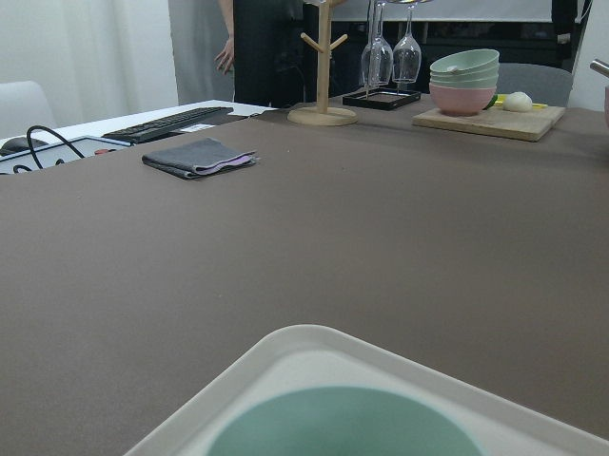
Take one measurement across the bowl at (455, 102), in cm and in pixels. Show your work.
Physical size ~ 10.9 cm
Edges: (432, 99), (488, 101)
Apparent size = sqrt((488 - 432)**2 + (101 - 99)**2) = 56 px
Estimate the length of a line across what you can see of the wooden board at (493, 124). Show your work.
Physical size ~ 26.3 cm
Edges: (419, 126), (554, 123)
Apparent size = sqrt((554 - 419)**2 + (126 - 123)**2) = 135 px
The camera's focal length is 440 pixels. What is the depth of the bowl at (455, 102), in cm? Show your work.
Depth = focal length * physical size / apparent size = 440 * 10.9 / 56 = 85.6 cm
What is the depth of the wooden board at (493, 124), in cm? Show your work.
Depth = focal length * physical size / apparent size = 440 * 26.3 / 135 = 85.7 cm
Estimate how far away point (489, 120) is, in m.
0.88
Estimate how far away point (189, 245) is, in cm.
41.2
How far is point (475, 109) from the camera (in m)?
0.90
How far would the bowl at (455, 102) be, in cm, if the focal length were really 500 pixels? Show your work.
Depth = focal length * physical size / apparent size = 500 * 10.9 / 56 = 97.3 cm
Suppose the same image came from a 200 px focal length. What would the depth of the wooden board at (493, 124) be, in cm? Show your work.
Depth = focal length * physical size / apparent size = 200 * 26.3 / 135 = 39.0 cm
